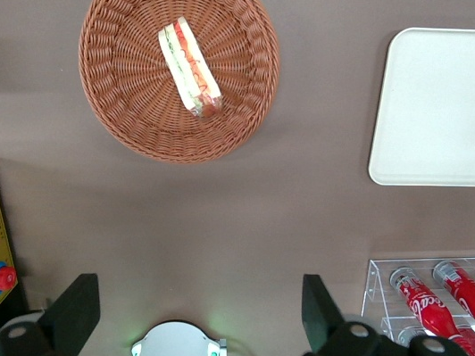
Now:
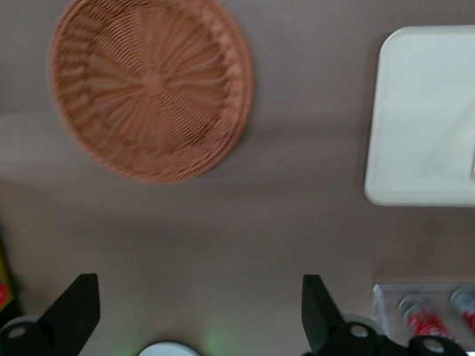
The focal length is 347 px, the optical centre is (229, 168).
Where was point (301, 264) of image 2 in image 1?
[304, 242]
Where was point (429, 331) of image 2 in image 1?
[419, 298]
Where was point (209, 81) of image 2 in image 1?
[234, 67]
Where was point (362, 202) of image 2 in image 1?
[365, 184]
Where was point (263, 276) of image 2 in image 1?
[271, 254]
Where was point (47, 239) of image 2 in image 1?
[58, 221]
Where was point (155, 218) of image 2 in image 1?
[171, 199]
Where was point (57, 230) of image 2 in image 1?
[69, 212]
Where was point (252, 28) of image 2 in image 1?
[276, 19]
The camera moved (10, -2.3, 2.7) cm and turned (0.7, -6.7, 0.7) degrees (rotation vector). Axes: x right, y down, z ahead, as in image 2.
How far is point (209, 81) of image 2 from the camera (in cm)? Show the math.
Match in image 1: (234, 67)
Lens distortion: small
Without the rotation = (234, 67) rotated by (-0.7, 6.7, -0.7) degrees = (274, 70)
Disparity in x = 274 − 209 = 65 px
Pixels from centre = 274 − 229 = 45 px
Depth = (focal length × move right − pixels from centre × move ahead) / disparity = (347 × 10 − 45 × 2.7) / 65 = (3470 − 121.5) / 65 = 3348.5 / 65 = 51.5 cm
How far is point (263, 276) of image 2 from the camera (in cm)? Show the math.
Match in image 1: (271, 254)
Lens distortion: small
Without the rotation = (271, 254) rotated by (-0.7, 6.7, -0.7) degrees = (314, 260)
Disparity in x = 314 − 263 = 51 px
Pixels from centre = 314 − 229 = 85 px
Depth = (focal length × move right − pixels from centre × move ahead) / disparity = (347 × 10 − 85 × 2.7) / 51 = (3470 − 229.5) / 51 = 3240.5 / 51 = 63.5 cm
